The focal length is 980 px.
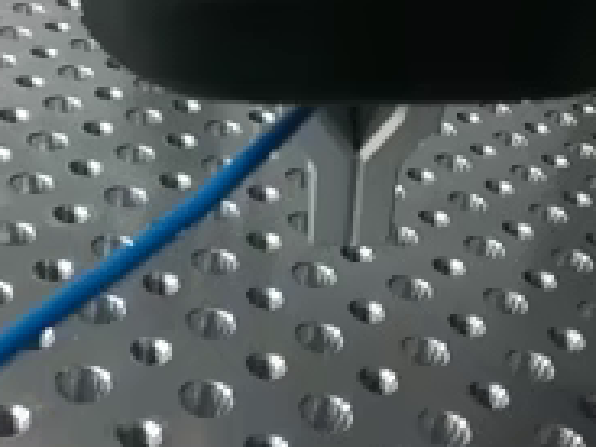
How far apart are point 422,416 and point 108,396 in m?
0.05

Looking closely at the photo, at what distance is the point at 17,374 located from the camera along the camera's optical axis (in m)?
0.16

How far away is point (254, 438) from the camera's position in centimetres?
15.7

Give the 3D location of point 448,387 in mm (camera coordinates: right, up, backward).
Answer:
(27, -29, -177)

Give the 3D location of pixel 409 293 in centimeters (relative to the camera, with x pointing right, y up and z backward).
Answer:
(2.3, -1.4, -20.4)

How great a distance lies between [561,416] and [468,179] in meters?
0.09

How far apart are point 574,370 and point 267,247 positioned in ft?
0.21

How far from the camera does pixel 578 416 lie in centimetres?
17.7

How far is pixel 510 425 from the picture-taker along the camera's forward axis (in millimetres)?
171

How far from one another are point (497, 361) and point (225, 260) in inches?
2.22

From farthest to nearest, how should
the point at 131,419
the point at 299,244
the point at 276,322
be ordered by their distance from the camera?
the point at 299,244, the point at 276,322, the point at 131,419

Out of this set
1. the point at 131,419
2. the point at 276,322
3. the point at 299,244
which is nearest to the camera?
the point at 131,419

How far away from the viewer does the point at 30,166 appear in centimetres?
21.5

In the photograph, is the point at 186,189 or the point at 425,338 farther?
the point at 186,189

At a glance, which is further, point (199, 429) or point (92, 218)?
point (92, 218)

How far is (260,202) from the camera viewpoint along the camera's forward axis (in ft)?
0.72

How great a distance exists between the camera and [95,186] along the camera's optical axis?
213 mm

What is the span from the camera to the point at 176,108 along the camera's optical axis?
25.2cm

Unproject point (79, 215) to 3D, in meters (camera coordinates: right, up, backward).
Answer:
(-0.045, 0.002, -0.203)

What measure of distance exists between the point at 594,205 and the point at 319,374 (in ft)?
0.36

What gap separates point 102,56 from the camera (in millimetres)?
270

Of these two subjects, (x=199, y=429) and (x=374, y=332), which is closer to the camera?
(x=199, y=429)

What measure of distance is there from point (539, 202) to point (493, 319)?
0.06 m
